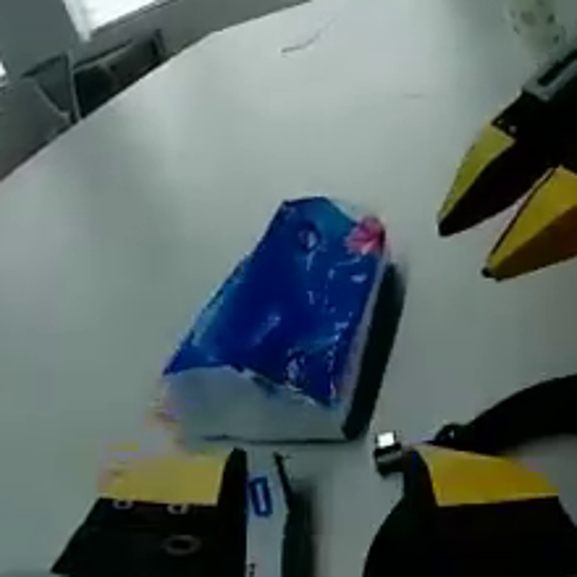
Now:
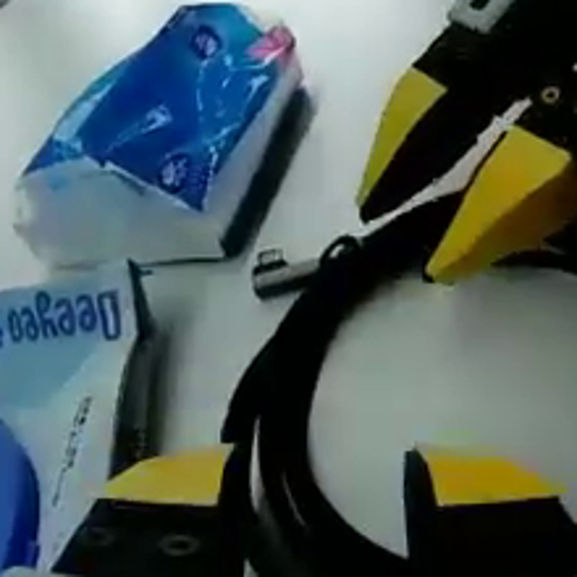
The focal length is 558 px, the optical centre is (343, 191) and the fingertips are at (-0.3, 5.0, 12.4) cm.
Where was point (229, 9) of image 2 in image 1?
[324, 202]
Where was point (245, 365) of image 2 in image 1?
[374, 532]
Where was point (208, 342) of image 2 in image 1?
[341, 512]
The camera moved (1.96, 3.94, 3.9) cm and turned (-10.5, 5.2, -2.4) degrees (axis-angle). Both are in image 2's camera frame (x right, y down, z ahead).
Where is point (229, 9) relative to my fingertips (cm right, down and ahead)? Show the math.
Match in image 1: (324, 202)
Lens distortion: too large to triangulate
Estimated depth ≈ 26.9 cm
Right of the camera ≈ -5.8 cm
Down from the camera ≈ -9.3 cm
From the fingertips = (right, down, depth) − fingertips = (-5.8, -9.3, 26.9) − (-0.3, 5.0, 12.4) = (-5.5, -14.3, 14.5) cm
If I closed now, would that point be between the fingertips? no
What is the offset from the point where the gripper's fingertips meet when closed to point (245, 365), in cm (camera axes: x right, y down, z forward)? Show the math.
Match in image 1: (374, 532)
Lens distortion: too large to triangulate
Estimated depth ≈ 16.0 cm
Right of the camera ≈ -2.9 cm
Down from the camera ≈ 5.2 cm
From the fingertips = (right, down, depth) − fingertips = (-2.9, 5.2, 16.0) − (-0.3, 5.0, 12.4) = (-2.6, 0.2, 3.6) cm
If I closed now, would that point be between the fingertips? no
